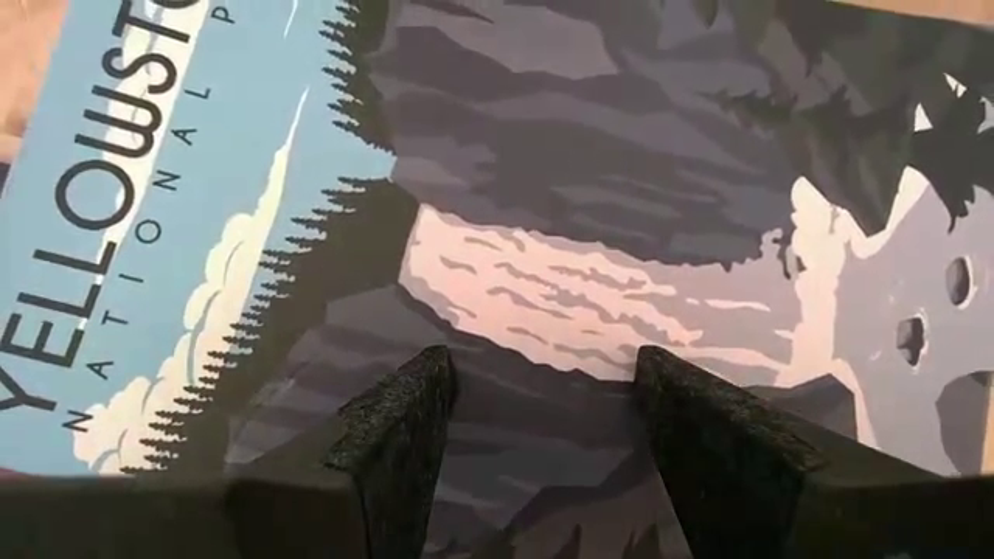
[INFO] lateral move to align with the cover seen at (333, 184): Left by 5cm
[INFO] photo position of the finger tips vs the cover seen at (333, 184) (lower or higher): Lower
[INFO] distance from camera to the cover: 11cm
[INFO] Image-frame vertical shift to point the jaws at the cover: Up
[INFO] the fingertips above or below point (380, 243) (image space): Below
